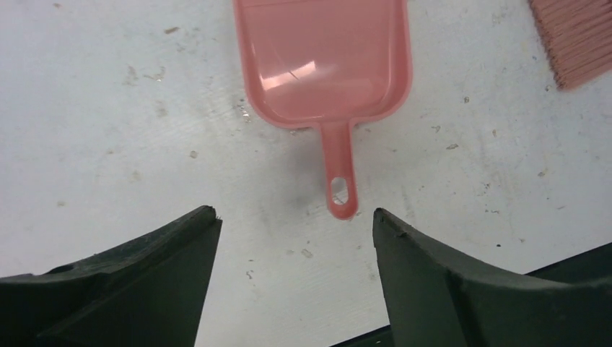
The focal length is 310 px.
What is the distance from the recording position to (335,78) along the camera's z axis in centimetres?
28.3

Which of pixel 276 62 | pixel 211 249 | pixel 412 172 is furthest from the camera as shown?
pixel 412 172

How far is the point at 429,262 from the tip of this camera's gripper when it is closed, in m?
0.078

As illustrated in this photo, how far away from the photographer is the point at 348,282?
1.049 ft

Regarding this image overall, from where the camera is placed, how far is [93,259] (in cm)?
8.4

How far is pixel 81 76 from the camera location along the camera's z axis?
0.277 metres

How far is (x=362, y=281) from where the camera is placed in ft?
1.050

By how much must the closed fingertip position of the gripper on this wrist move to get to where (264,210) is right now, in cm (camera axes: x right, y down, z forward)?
(-3.3, 1.5, 15.4)

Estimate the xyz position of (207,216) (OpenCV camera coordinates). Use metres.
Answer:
(-0.040, 0.016, 0.131)

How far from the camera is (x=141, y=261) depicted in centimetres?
8.1

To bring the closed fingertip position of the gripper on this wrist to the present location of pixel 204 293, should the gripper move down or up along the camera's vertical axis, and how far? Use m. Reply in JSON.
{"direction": "down", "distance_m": 0.031}

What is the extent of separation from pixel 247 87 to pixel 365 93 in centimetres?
10.8

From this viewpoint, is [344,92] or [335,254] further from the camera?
[335,254]

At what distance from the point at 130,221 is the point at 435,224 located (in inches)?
11.80

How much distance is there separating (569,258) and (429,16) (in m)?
0.284

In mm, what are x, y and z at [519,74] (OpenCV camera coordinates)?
(200, -96, 287)

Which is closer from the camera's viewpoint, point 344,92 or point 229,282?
point 344,92

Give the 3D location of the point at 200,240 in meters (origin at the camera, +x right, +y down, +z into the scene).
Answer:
(-0.041, 0.025, 0.123)

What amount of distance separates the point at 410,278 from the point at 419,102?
0.233 metres

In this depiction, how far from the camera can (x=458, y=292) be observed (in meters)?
0.063

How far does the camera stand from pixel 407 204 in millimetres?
307

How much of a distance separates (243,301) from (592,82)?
0.399 m

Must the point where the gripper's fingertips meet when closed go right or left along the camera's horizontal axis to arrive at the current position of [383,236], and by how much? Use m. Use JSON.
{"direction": "right", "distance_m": 0.037}

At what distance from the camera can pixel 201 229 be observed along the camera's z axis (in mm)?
124

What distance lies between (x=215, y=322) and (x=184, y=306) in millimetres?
245

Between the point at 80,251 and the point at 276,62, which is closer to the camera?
the point at 276,62

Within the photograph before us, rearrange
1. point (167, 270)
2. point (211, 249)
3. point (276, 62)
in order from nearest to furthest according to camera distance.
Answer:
point (167, 270) < point (211, 249) < point (276, 62)
